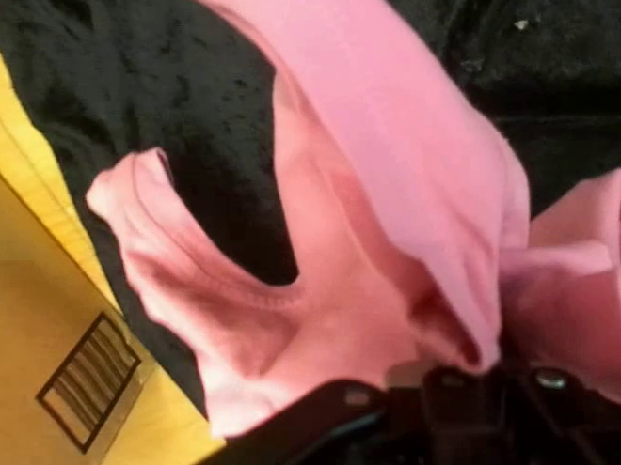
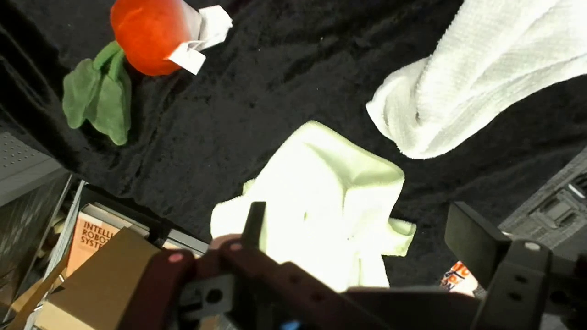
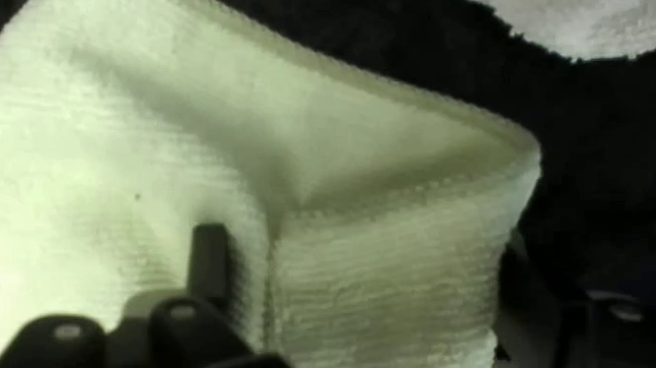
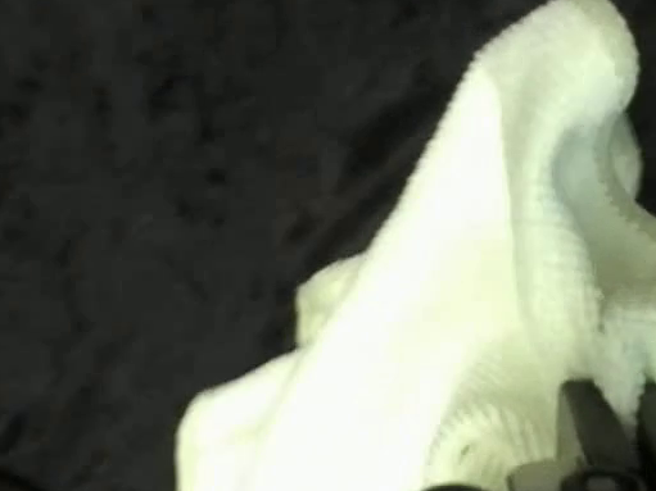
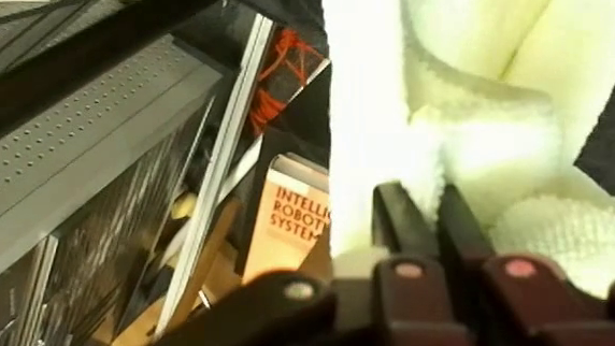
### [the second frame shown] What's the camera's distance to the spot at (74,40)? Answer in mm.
376 mm, roughly.

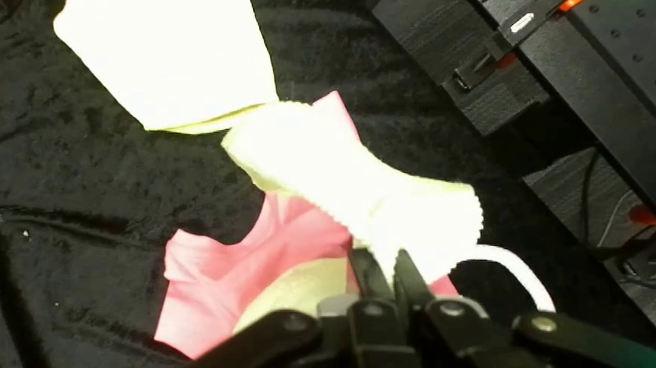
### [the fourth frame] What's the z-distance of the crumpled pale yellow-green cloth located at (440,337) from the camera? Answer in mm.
Somewhere near 181 mm.

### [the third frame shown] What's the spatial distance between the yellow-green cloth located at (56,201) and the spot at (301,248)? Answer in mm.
Best guess: 58 mm.

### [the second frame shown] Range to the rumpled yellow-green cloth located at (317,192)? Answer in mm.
370 mm.

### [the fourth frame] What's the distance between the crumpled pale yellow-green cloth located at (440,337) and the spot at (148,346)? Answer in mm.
That's roughly 128 mm.

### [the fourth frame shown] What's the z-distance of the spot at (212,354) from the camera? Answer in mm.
That's 279 mm.

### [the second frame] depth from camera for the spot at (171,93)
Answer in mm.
381 mm from the camera.

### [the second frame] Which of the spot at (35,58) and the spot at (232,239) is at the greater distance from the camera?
I'd go with the spot at (35,58).

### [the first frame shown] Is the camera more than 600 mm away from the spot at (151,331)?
no

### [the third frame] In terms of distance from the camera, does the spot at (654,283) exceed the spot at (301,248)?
yes

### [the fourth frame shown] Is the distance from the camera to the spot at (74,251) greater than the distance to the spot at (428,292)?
yes

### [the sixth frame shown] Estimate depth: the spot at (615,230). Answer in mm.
Maybe 1465 mm.

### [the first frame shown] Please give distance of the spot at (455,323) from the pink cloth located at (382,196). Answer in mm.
Around 31 mm, point to point.

